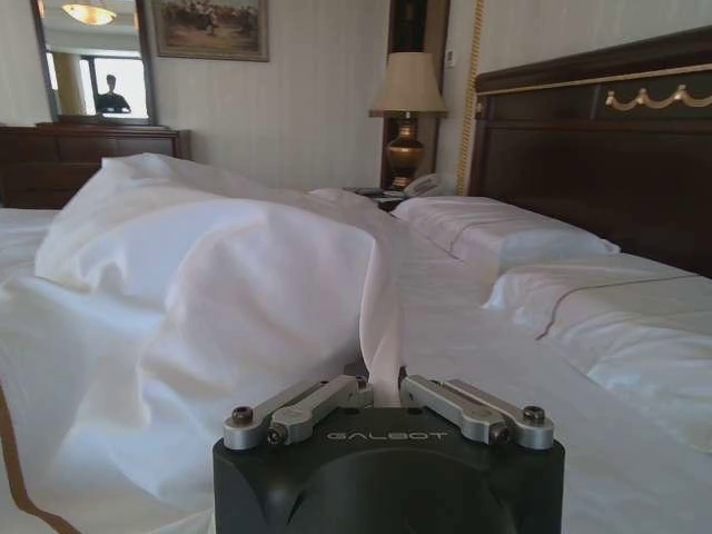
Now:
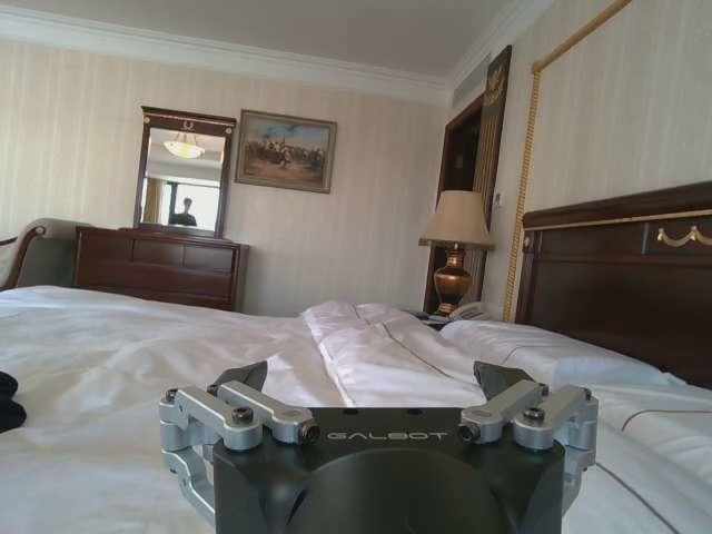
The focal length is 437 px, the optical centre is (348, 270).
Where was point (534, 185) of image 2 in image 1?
[487, 42]
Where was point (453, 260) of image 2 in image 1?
[405, 132]
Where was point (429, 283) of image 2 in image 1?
[383, 156]
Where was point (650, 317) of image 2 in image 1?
[593, 185]
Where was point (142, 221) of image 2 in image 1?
[62, 112]
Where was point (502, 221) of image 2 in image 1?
[454, 84]
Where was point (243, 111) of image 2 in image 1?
out of view
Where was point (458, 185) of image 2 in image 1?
[408, 43]
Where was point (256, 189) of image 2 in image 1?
[185, 63]
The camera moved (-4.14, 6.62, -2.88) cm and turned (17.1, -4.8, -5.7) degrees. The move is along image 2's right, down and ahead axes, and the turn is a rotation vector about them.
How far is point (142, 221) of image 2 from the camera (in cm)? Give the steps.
In image 1: (62, 112)
Lens distortion: small
Corrected for the turn = (62, 112) rotated by (-17.1, 4.8, 5.7) degrees = (137, 230)
Parallax in y = 230 - 221 = 9 px, too small to triangulate
Depth ≈ 351.5 cm
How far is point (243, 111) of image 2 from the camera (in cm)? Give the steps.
In image 1: out of view, so can't triangulate
Depth ≈ 357.6 cm
